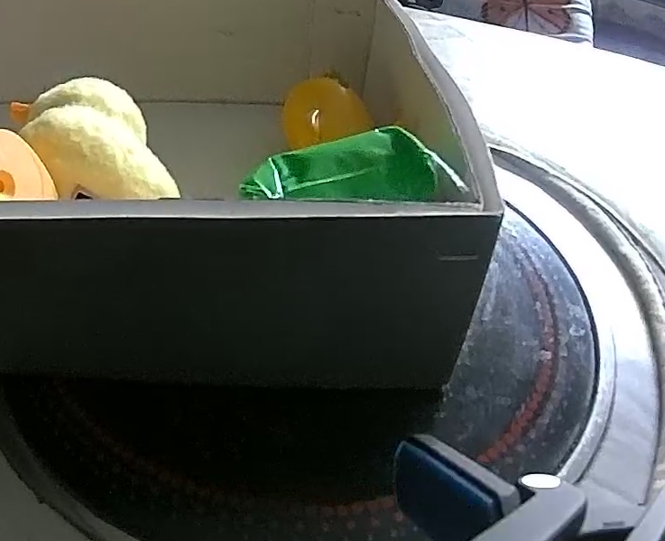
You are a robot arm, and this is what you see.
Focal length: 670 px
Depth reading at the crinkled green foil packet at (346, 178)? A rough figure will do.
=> around 7 inches
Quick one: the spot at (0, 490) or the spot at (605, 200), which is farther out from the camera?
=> the spot at (605, 200)
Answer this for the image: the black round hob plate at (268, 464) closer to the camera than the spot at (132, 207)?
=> no
